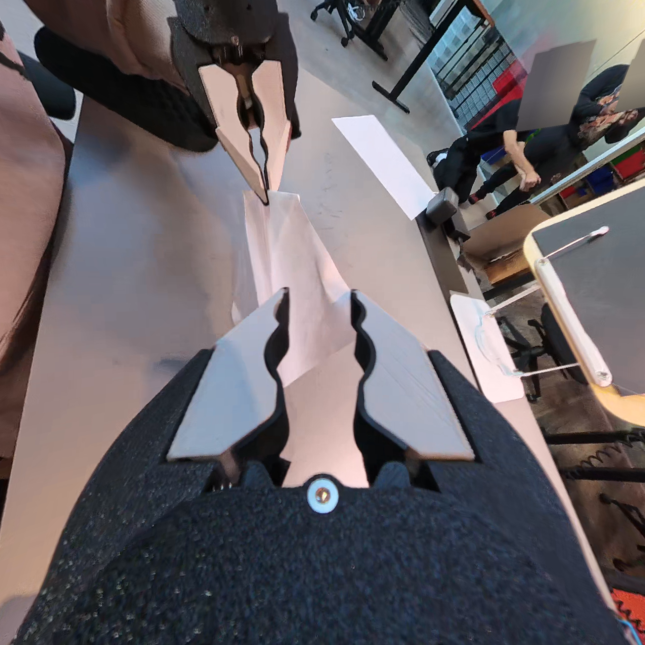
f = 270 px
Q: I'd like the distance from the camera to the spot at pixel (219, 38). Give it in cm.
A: about 19.9 cm
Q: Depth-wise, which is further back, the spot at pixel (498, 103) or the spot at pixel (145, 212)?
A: the spot at pixel (498, 103)
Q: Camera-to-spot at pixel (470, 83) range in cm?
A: about 427.7 cm
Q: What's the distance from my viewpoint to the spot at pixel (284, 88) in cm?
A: about 21.8 cm
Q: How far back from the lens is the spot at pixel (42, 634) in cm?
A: about 4.0 cm
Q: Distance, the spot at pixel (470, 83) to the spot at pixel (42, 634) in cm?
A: about 618.4 cm
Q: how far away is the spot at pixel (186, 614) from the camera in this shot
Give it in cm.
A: about 3.9 cm
